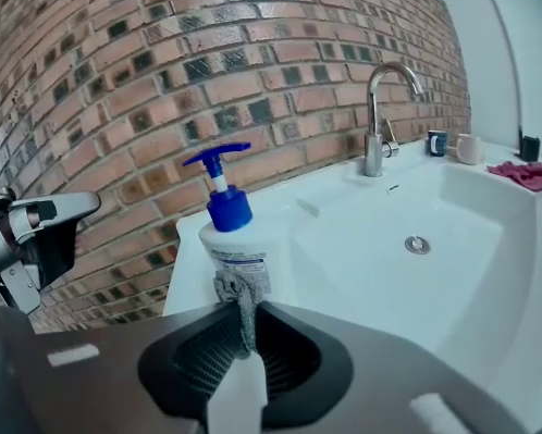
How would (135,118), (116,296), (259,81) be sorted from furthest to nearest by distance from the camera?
(116,296) > (259,81) > (135,118)

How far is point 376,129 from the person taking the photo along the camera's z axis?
1.124ft

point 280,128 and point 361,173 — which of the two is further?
point 361,173

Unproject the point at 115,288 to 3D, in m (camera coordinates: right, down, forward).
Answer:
(-0.463, 0.218, 0.344)

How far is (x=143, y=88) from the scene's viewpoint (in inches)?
8.69

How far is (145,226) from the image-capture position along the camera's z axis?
0.325 meters

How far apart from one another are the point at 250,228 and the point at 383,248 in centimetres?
35.1

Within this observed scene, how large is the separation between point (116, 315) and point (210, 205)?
0.662m

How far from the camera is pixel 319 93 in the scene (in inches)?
13.45

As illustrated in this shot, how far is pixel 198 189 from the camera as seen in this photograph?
341 mm

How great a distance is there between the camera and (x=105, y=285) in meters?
0.328

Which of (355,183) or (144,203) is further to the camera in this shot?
(355,183)

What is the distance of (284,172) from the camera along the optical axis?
39.4 centimetres

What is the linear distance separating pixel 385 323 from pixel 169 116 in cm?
56.1

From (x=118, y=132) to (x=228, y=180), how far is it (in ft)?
0.864

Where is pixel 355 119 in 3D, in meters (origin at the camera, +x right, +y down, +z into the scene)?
(0.235, -0.267, 0.397)

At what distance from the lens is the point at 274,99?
31.9 centimetres

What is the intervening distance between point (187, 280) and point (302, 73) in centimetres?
48.1

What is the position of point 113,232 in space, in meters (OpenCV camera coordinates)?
(-0.383, 0.035, 0.298)

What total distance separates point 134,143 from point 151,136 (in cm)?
4.1

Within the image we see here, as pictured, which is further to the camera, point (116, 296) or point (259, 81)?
point (116, 296)

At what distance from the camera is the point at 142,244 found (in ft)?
1.100

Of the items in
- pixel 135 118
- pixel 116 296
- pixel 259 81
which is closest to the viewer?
pixel 135 118
